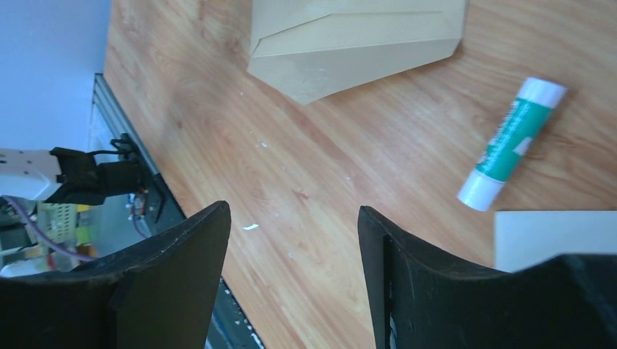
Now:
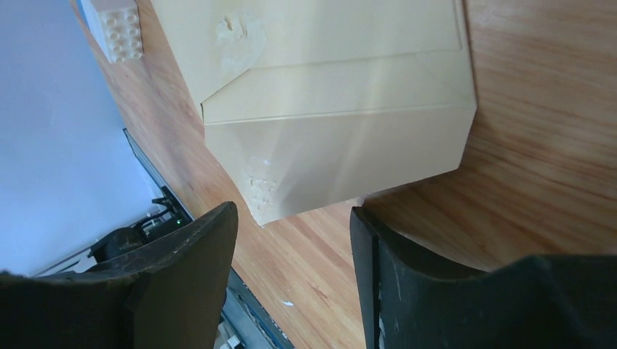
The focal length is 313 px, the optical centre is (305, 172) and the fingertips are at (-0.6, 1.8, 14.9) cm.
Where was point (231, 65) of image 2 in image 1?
[313, 11]
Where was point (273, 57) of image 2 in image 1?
[359, 6]
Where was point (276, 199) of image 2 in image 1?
[326, 85]
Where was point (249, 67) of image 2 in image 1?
[332, 13]
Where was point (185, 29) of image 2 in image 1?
out of view
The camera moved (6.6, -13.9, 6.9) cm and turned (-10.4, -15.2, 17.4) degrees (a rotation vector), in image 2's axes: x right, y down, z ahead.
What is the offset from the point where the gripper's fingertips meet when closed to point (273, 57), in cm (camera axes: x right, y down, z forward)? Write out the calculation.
Same point in image 1: (359, 6)
Lens distortion: small
With the camera's turn undone = (359, 6) rotated by (10.4, 15.2, -17.4) degrees = (388, -115)
Shift in y = -115 - 57 = -172 px
Pixels from centre = -115 - 172 = -287 px
Depth = (focal length * move down - pixels from centre * move ahead) / shift = (313 * (-13.9) - (-287) * 6.9) / (-172) = (-4350.7 - (-1980.3)) / (-172) = -2370.4 / (-172) = 13.8 cm
Right of the camera = (x - centre x) * depth / focal length = (273 - 305) * 13.8 / 313 = -1.4 cm
Down from the camera = (y - centre y) * depth / focal length = (57 - 172) * 13.8 / 313 = -5.1 cm
From the fingertips = (right, down, depth) - fingertips = (-1.4, -5.1, 13.8) - (-0.6, 1.8, 14.9) = (-0.8, -6.9, -1.1) cm
Is that point where the fingertips would close? no
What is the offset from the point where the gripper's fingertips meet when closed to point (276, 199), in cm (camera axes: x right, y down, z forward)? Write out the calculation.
Same point in image 1: (326, 85)
Lens distortion: small
With the camera's turn undone = (326, 85) rotated by (10.4, 15.2, -17.4) degrees = (376, -1)
Shift in y = -1 - 199 = -200 px
Pixels from centre = -1 - 172 = -173 px
Depth = (focal length * move down - pixels from centre * move ahead) / shift = (313 * (-13.9) - (-173) * 6.9) / (-200) = (-4350.7 - (-1193.7)) / (-200) = -3157 / (-200) = 15.8 cm
Right of the camera = (x - centre x) * depth / focal length = (276 - 305) * 15.8 / 313 = -1.5 cm
Down from the camera = (y - centre y) * depth / focal length = (199 - 172) * 15.8 / 313 = 1.4 cm
From the fingertips = (right, down, depth) - fingertips = (-1.5, 1.4, 15.8) - (-0.6, 1.8, 14.9) = (-0.9, -0.4, 0.9) cm
Is that point where the fingertips would close? maybe
